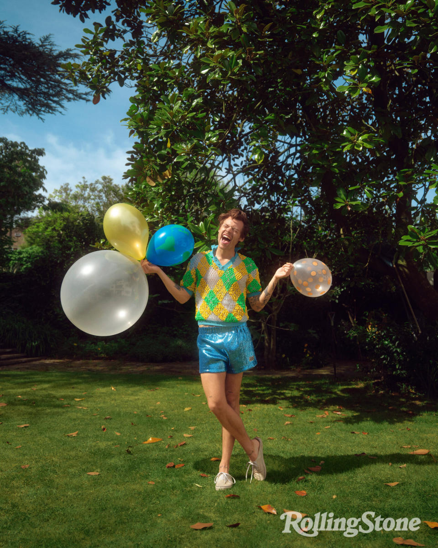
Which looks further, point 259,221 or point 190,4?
point 259,221

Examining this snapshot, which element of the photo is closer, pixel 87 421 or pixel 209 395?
pixel 209 395

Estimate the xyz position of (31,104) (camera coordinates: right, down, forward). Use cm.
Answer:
(-607, -548, 1375)

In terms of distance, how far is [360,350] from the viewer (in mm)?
9500

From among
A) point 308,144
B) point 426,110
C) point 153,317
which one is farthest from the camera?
point 153,317

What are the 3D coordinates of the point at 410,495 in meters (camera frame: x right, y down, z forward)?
(1.27, 1.47, 2.82)

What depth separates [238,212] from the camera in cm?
307

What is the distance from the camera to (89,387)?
6895 mm

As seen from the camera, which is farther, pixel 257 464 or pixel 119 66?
pixel 119 66

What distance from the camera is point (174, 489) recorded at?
115 inches

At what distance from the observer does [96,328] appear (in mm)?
2736

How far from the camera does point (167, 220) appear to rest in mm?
4668

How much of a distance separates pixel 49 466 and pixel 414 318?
547 cm

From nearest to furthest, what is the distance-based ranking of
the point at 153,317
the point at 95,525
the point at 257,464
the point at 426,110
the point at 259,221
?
the point at 95,525
the point at 257,464
the point at 426,110
the point at 259,221
the point at 153,317

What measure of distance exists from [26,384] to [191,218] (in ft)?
14.7

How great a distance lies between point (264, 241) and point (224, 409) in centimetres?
314

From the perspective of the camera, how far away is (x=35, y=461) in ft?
11.3

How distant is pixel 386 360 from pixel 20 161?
1288cm

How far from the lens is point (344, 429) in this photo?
15.1ft

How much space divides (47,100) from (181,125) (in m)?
11.6

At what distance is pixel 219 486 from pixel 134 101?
428 cm

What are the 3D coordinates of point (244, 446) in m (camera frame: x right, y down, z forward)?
(0.18, 1.21, 2.98)

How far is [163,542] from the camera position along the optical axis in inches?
87.8
